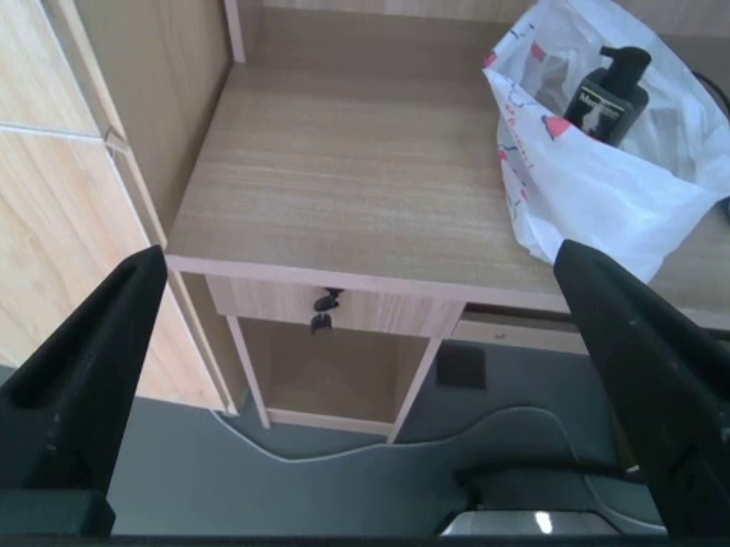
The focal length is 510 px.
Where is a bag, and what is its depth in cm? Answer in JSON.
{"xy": [621, 198], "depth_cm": 43.0}
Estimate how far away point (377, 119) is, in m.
0.629
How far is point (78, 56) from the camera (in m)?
0.394
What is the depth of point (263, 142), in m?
0.604
